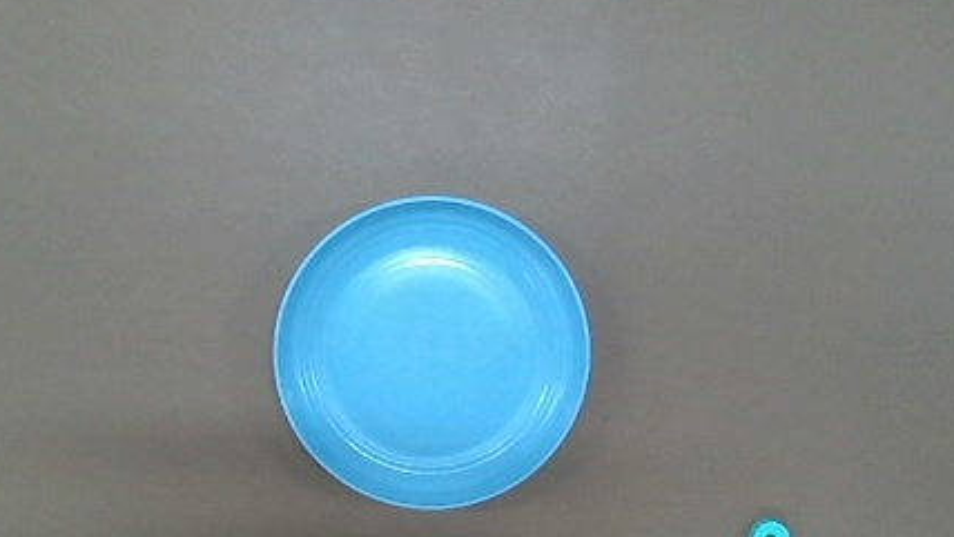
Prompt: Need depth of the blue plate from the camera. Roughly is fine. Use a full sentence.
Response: As far as I can tell, the blue plate is 56 cm from the camera.

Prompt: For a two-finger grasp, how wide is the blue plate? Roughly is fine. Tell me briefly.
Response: The estimated width of the blue plate is 20 cm.

